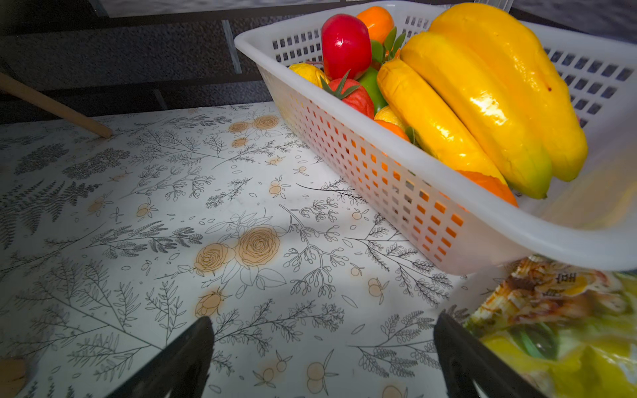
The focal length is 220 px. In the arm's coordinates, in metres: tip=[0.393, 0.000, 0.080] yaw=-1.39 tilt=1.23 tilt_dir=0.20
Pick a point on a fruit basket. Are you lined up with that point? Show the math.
Fruit basket: at (472, 232)
Going straight down, the gripper lands at: (328, 362)
Error right in the picture ≈ 0.077 m
Error up in the picture ≈ 0.040 m
Picture right, in the arm's axes = (cos(yaw), sin(yaw)) = (cos(-1.39), sin(-1.39)) = (0.180, -0.984)
Picture up, in the arm's axes = (-sin(yaw), cos(yaw)) = (0.984, 0.180)
Move = error right × picture right + error up × picture up = 0.077 × (0.180, -0.984) + 0.040 × (0.984, 0.180) = (0.053, -0.069) m
Target = tip + move = (0.393, 0.000) + (0.053, -0.069) = (0.446, -0.069) m
Length of the move = √(0.053² + (-0.069)²) = 0.087 m
Lined up (within 0.02 m)? 0.087 ≥ 0.02, so no
